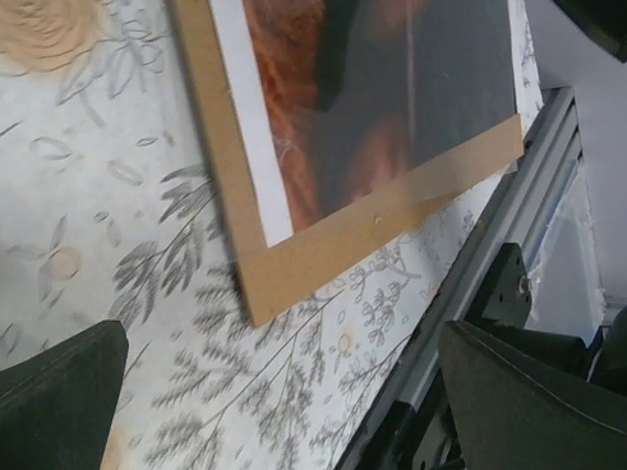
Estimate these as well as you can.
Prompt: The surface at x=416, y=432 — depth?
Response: That's 31.5 cm.

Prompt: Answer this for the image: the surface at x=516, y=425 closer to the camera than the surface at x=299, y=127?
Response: yes

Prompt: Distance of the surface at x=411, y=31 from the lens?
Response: It's roughly 30.3 cm from the lens.

